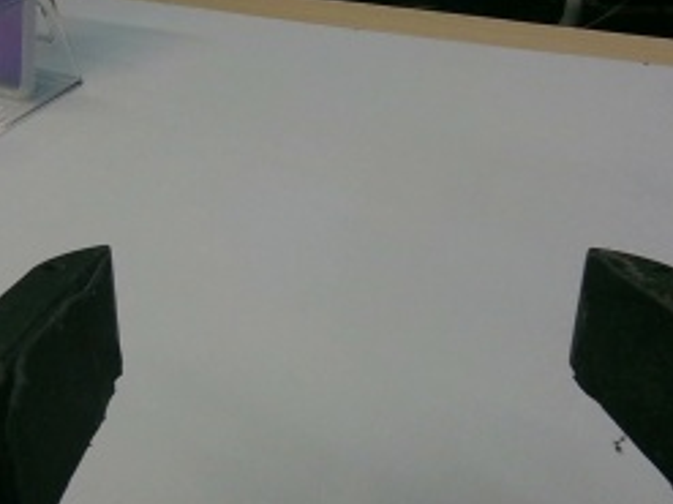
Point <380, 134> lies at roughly 345 mm from the camera.
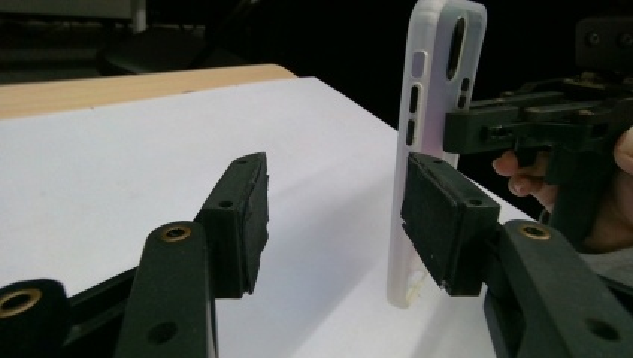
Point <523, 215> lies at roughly 475 mm from the camera.
